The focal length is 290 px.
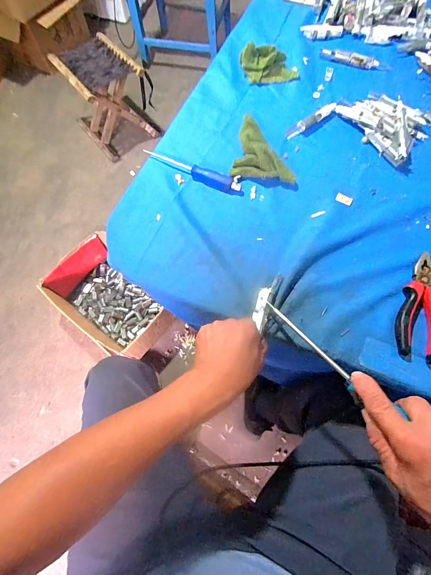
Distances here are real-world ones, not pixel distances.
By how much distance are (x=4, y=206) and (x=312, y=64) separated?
52.02 inches

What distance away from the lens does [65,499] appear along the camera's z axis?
22.9cm

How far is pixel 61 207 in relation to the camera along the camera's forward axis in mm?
1291

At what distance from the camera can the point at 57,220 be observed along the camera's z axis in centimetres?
126.1

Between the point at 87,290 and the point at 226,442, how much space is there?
71.9cm

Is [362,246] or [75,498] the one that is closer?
[75,498]

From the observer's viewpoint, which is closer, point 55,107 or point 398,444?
point 398,444

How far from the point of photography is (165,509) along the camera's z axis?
411 millimetres

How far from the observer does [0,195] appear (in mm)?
1299

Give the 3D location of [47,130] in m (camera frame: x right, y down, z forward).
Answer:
(-0.828, -0.773, 1.422)

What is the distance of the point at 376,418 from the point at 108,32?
2.324 m

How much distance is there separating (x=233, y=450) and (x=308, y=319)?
0.671 m

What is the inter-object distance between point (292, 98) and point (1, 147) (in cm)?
148.5

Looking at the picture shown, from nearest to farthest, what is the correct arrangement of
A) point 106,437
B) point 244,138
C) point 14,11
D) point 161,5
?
1. point 106,437
2. point 244,138
3. point 14,11
4. point 161,5

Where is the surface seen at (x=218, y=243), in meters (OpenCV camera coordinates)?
(0.004, -0.069, 0.448)

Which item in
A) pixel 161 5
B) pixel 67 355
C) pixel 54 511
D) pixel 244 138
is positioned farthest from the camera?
pixel 161 5

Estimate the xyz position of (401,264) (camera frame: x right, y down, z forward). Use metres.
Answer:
(0.277, -0.034, 0.429)

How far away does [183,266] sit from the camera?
44.0cm

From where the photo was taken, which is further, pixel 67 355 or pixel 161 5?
pixel 161 5

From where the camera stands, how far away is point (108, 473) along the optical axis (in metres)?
0.249

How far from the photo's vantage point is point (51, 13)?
1.399m

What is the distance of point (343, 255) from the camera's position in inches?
17.38

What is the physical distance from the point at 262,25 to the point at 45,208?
1095mm
